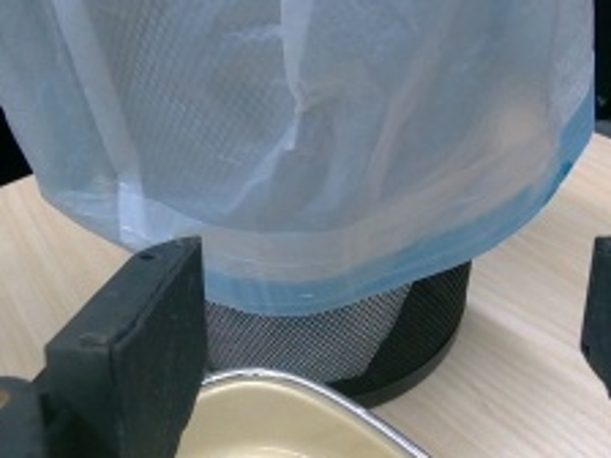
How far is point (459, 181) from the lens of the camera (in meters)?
0.22

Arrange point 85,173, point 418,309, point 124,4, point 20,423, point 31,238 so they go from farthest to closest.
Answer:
point 31,238, point 418,309, point 85,173, point 124,4, point 20,423

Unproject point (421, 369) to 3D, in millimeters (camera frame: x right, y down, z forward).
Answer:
(68, 82, 340)

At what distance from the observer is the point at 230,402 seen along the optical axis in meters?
0.21

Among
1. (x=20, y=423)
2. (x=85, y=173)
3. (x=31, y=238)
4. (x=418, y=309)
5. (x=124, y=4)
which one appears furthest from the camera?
(x=31, y=238)

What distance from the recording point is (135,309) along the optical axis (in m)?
0.07

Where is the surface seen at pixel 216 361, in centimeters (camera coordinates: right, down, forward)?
(-5.0, 7.6, 34.5)

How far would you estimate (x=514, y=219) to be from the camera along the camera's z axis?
9.75 inches

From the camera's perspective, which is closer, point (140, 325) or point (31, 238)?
point (140, 325)

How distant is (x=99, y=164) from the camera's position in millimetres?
245

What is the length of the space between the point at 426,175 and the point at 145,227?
0.12 m

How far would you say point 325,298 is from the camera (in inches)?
9.42

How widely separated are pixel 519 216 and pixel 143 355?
20.8 cm

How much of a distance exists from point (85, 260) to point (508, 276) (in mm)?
328

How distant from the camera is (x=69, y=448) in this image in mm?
69

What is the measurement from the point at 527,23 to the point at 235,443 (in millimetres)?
176

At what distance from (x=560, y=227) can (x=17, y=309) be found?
41.3cm

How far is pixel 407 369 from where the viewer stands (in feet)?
1.09

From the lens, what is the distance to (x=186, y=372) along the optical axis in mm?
90

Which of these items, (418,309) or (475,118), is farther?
(418,309)

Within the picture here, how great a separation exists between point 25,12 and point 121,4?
0.148 feet

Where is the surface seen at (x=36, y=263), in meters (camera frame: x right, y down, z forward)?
(-0.214, 0.028, 0.488)

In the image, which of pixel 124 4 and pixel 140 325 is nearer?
pixel 140 325
